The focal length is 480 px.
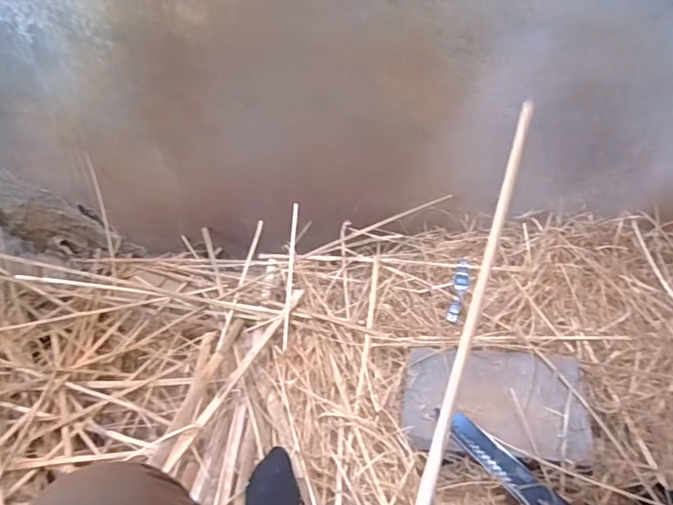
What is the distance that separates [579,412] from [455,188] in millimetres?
502

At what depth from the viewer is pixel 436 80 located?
0.899 m

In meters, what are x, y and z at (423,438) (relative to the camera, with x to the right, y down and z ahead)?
(0.135, 0.288, 0.748)

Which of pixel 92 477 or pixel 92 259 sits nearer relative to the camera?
pixel 92 477

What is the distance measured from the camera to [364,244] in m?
1.104

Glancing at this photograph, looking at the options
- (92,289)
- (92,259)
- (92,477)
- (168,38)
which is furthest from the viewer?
(92,259)

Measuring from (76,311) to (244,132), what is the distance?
1.914 feet

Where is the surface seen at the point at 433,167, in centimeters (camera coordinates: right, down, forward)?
(20.4, -17.8, 101.1)

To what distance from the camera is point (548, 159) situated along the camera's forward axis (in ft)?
3.224

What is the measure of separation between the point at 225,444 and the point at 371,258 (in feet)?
1.552

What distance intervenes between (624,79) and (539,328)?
464mm

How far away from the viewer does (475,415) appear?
0.753m

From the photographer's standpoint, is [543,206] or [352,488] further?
[543,206]

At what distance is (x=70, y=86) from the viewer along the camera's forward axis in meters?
1.011

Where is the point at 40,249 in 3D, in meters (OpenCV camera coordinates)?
(-0.842, -0.007, 1.370)

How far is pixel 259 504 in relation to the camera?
2.356 feet

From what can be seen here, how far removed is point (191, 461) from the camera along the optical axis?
2.708 ft

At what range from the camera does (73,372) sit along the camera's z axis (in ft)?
3.120

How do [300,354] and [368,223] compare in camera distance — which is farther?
[368,223]

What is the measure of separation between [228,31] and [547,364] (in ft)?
2.651

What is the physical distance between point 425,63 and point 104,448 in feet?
3.008

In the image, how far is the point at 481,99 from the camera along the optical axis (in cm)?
91.4

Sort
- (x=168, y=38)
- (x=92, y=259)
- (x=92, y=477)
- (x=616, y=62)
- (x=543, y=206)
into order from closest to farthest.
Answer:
(x=92, y=477) → (x=616, y=62) → (x=168, y=38) → (x=543, y=206) → (x=92, y=259)
